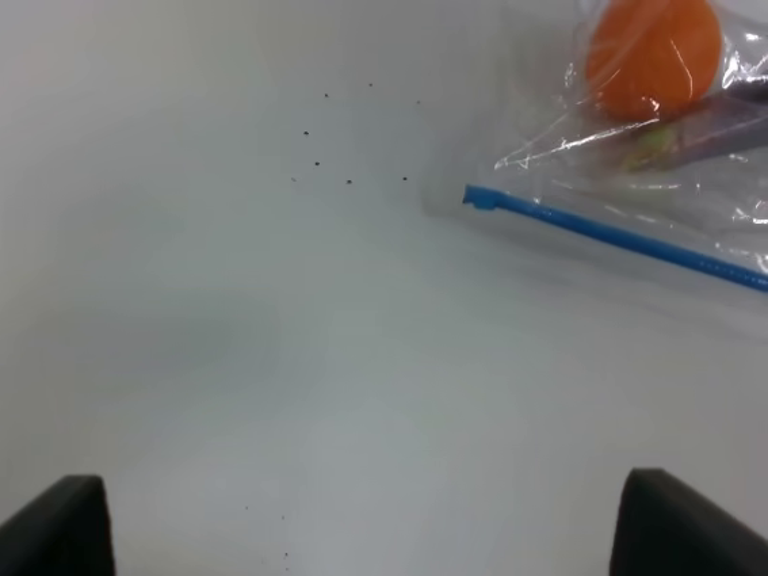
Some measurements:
Q: the blue strip less than 0.8 metres from the end effector fingertips
Format: JSON
A: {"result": true}
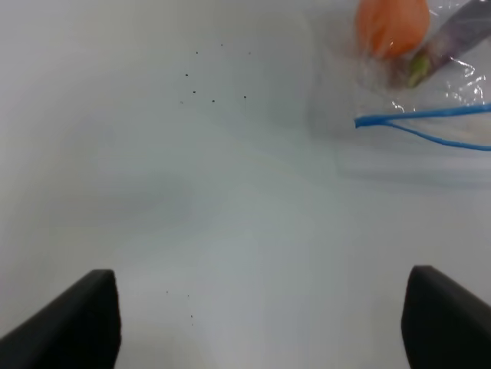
Q: the blue strip at pixel (369, 121) less than 0.79 metres from the end effector fingertips
Format: JSON
A: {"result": true}
